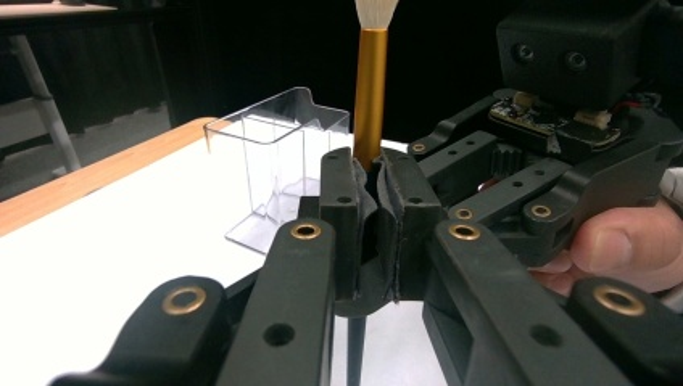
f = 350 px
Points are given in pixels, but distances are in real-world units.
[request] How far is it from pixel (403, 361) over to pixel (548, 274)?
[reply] approx. 109 millimeters
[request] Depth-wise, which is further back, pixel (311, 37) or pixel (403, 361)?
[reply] pixel (311, 37)
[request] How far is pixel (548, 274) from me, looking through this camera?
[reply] approx. 143 millimeters
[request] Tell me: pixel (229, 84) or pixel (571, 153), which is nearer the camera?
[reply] pixel (571, 153)
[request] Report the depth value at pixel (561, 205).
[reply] approx. 106 millimeters
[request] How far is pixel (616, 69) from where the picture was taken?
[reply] approx. 112 millimeters
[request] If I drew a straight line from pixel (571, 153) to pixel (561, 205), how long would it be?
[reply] approx. 30 millimeters
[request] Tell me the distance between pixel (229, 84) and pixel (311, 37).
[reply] approx. 477 millimeters
